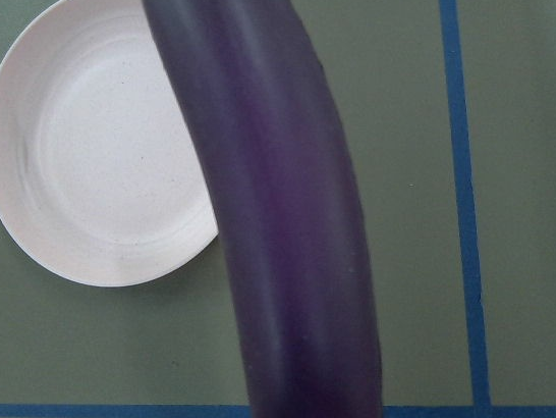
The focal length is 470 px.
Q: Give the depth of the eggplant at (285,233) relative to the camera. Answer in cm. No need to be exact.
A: 11cm.
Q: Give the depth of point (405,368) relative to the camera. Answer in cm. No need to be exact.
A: 29cm.
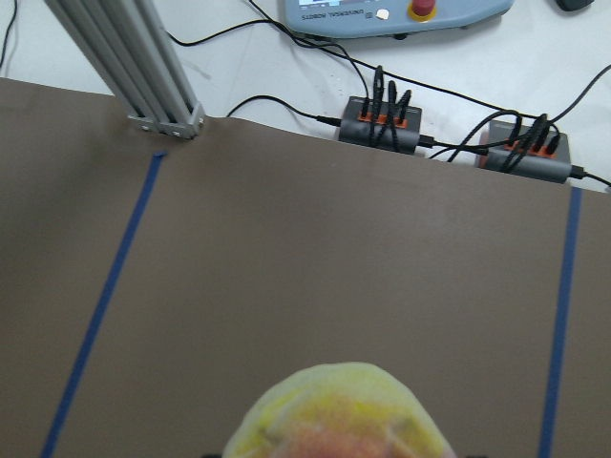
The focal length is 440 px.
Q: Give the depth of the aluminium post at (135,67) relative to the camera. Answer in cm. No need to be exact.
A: 36cm.
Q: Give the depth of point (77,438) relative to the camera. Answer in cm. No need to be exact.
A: 37cm.
